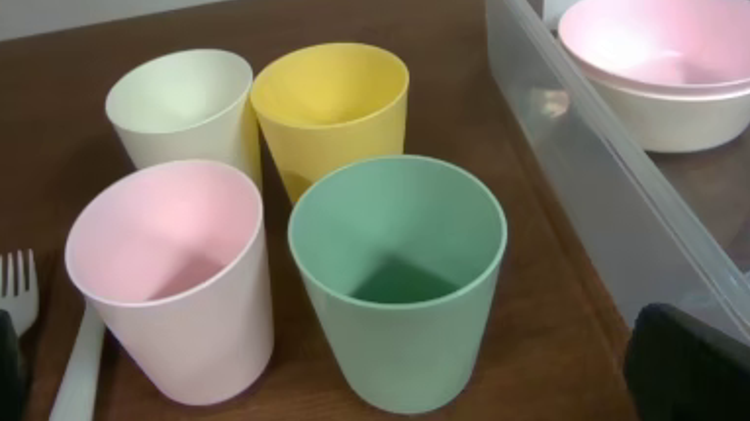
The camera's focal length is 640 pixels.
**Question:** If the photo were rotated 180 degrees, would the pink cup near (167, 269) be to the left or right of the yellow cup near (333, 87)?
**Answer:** right

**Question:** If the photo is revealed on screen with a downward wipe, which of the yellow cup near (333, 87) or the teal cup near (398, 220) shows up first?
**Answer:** the yellow cup

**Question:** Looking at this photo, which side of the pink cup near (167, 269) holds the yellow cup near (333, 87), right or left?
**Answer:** right

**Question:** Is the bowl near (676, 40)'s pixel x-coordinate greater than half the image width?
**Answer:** yes

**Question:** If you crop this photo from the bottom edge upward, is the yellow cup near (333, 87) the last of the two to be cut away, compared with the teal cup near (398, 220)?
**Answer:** yes

